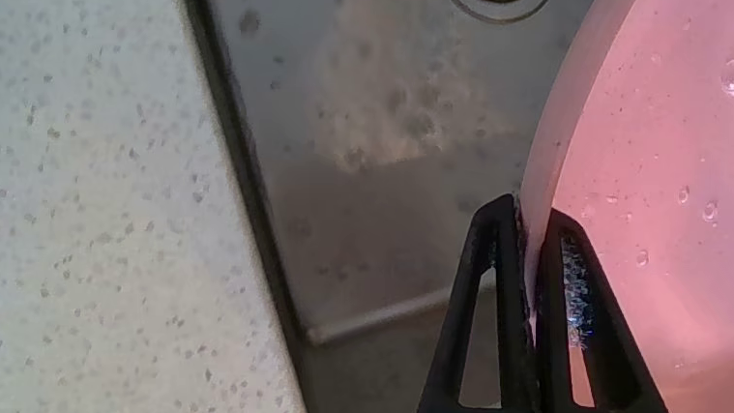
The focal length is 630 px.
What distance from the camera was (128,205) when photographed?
26.0 cm

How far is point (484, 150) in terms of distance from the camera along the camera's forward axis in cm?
52.6

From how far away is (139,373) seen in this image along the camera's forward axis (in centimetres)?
26.3

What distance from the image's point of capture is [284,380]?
277 mm

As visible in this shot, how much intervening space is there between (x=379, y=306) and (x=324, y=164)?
118 mm

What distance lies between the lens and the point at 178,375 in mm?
267

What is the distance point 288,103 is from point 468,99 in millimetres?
148

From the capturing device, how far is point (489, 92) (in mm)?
531

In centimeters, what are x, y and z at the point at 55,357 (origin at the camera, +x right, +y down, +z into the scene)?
(-11.8, 5.8, 25.5)

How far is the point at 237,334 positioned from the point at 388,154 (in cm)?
26.3

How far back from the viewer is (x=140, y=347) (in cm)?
26.3

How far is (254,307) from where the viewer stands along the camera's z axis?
274 mm

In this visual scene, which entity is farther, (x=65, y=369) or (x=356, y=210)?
(x=356, y=210)

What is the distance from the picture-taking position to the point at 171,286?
0.265 m

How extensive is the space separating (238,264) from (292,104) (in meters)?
0.241

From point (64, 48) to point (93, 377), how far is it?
0.126 metres

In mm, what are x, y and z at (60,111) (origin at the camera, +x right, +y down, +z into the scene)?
(-113, -35, 255)

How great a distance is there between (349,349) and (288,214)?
4.42 inches

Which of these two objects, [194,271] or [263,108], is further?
[263,108]

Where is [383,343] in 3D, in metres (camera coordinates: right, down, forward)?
(0.013, 0.105, 0.477)
